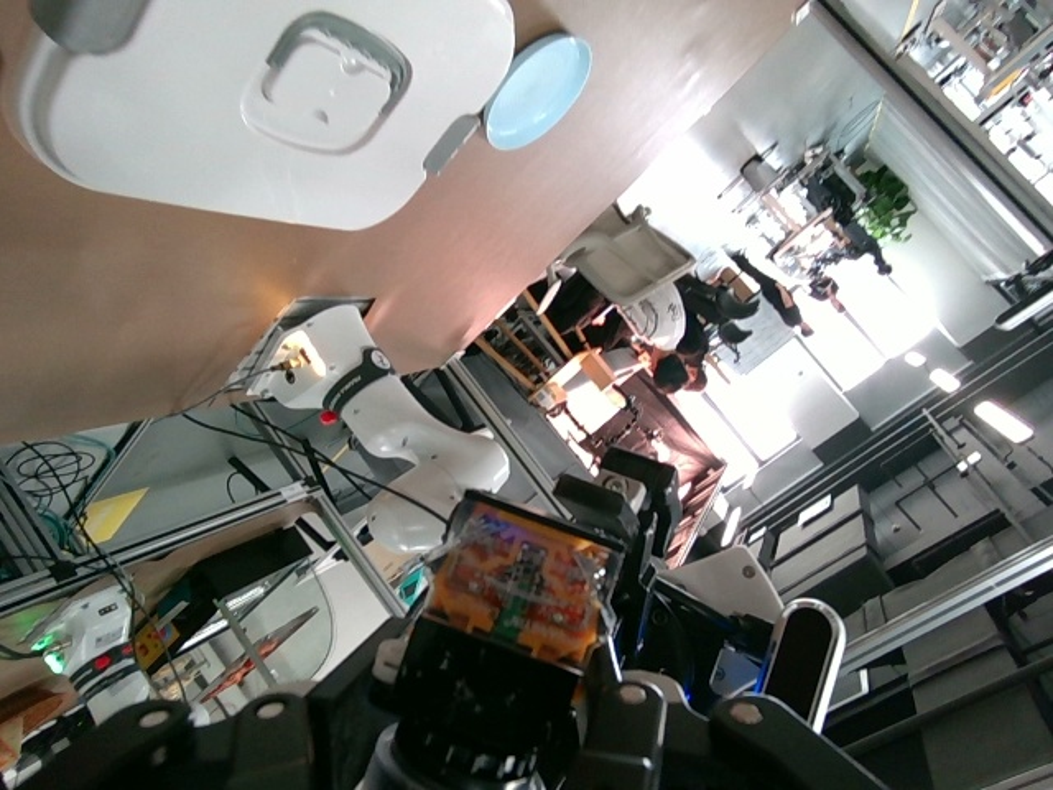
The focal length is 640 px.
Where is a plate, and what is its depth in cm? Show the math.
Pixel: (543, 86)
Edge pixels: (505, 149), (569, 36)
Span in pixels = √((569 - 505)² + (149 - 36)²) = 130 px
Actual span ≈ 17.8 cm
Depth = focal length · actual span / span in pixels = 640 · 17.8 / 130 = 87.6 cm
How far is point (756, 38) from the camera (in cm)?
128.8
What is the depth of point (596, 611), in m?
0.13
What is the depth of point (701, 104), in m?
1.39
